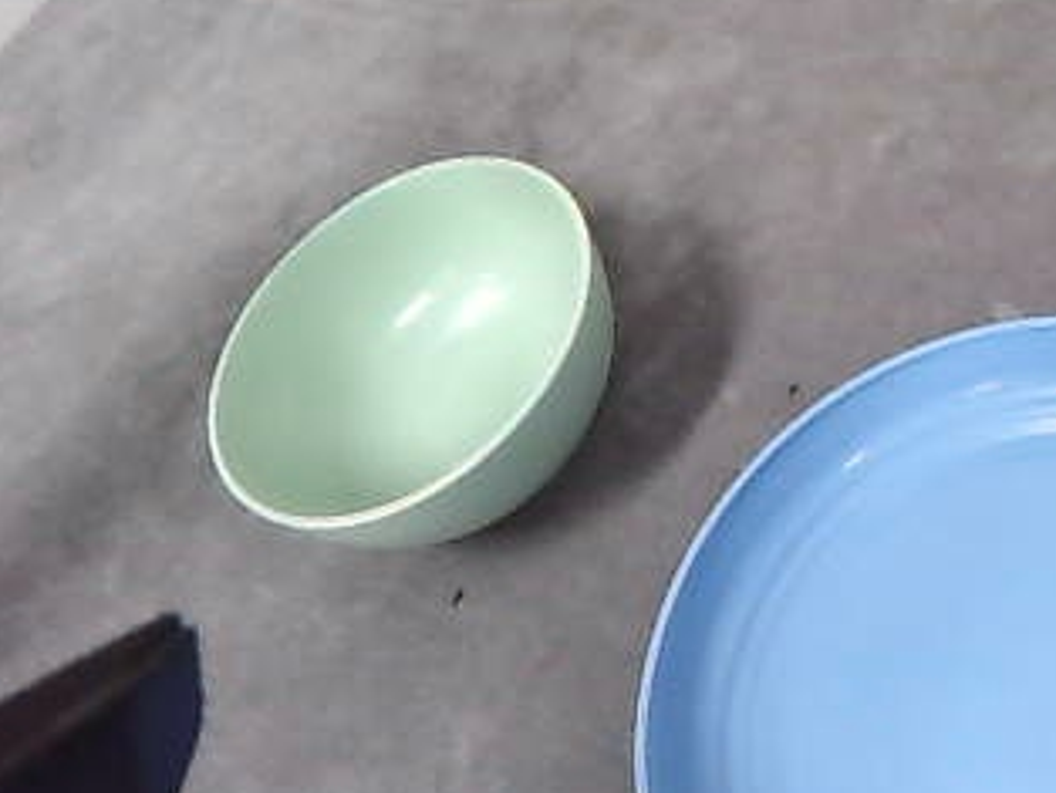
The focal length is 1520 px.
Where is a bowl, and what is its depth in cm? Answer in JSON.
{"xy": [409, 349], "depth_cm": 53.6}
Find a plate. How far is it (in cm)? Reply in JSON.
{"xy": [1054, 700], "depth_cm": 37.1}
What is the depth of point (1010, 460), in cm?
40.9
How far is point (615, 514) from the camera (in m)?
0.460
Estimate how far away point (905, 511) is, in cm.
41.2
